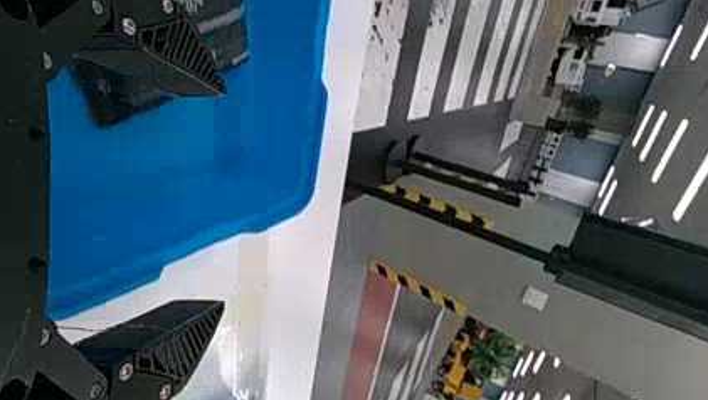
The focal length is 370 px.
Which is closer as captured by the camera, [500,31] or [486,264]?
[486,264]

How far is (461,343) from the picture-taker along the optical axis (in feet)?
33.76

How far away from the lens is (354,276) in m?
2.75

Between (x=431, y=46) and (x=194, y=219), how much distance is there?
2.55m

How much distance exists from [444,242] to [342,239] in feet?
2.34

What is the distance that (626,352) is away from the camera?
6.722 ft

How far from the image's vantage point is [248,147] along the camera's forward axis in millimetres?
352

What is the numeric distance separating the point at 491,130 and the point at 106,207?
5.48 meters

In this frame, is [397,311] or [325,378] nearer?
[325,378]

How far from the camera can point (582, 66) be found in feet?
25.72

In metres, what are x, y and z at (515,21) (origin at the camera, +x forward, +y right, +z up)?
(4.123, 1.849, 2.056)

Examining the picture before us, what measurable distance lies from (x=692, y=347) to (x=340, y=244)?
1971 millimetres

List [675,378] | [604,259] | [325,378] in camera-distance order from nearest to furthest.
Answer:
1. [604,259]
2. [675,378]
3. [325,378]

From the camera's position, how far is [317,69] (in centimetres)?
31.4

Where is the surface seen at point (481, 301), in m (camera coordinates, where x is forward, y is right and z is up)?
(2.454, 0.864, -0.690)

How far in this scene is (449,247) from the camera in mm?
2489

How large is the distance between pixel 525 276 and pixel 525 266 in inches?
2.67

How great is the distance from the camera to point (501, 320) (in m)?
2.41

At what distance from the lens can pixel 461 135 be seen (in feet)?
12.90

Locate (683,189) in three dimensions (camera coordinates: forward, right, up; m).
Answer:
(5.225, 4.794, 0.158)

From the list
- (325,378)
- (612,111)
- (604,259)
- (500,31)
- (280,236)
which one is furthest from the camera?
(612,111)

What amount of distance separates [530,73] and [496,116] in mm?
1479

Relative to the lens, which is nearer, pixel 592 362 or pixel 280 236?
pixel 280 236
